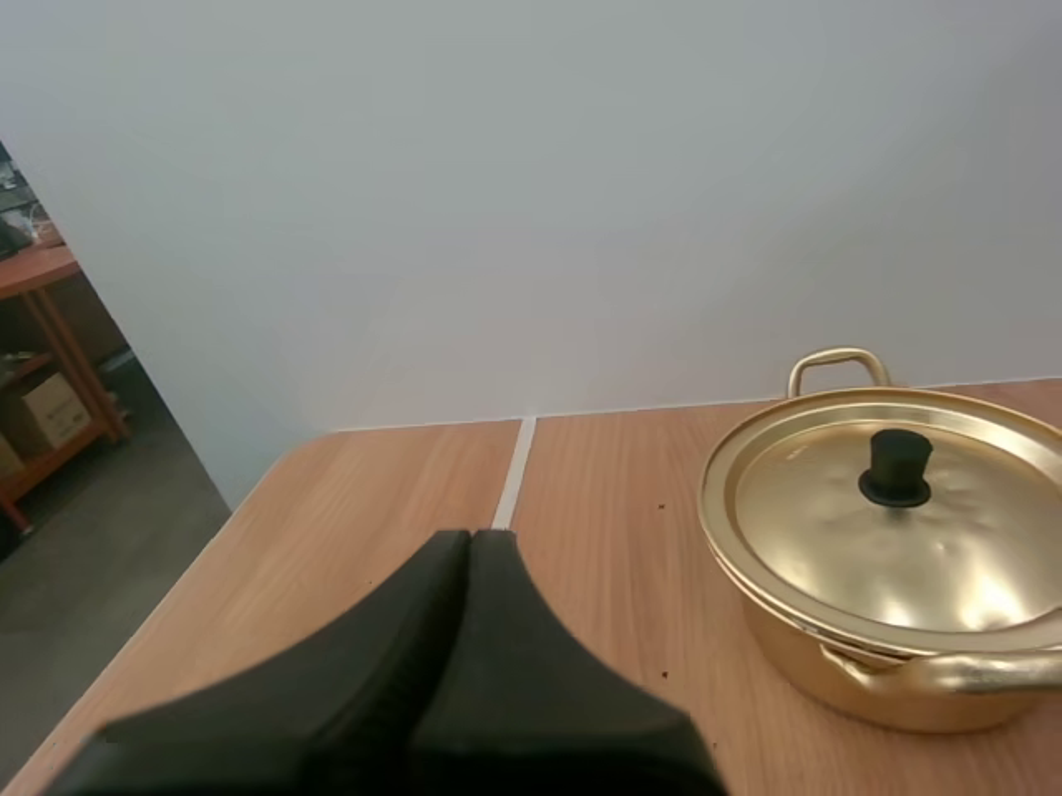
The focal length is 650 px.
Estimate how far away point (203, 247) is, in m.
0.491
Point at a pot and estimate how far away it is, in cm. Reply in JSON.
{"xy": [880, 518], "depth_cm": 26.5}
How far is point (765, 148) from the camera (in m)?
0.401
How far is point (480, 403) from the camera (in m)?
0.536
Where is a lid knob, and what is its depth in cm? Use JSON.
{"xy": [893, 481], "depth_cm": 26.8}
